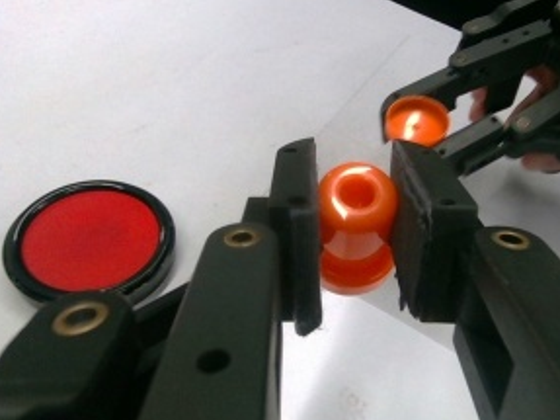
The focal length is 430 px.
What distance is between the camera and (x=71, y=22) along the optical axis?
322 millimetres

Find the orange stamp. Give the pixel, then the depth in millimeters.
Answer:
(356, 225), 96 millimeters

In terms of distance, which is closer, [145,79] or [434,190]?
[434,190]

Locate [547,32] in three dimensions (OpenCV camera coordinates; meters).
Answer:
(0.123, -0.082, 0.183)

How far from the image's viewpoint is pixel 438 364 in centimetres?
19.3

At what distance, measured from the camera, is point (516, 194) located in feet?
0.923

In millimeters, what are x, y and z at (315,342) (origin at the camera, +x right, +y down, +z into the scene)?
(16, 61, 192)

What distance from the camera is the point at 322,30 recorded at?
1.253ft

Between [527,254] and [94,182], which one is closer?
[527,254]

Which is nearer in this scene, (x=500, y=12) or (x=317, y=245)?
(x=317, y=245)

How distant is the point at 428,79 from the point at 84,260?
0.173m

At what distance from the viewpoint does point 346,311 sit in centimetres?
20.4

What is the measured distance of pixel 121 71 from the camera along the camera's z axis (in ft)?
0.971

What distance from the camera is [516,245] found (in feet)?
0.229

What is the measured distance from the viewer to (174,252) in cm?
21.2

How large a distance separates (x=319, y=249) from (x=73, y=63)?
274 mm

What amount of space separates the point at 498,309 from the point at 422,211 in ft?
0.081

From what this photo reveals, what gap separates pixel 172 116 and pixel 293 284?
0.713 ft
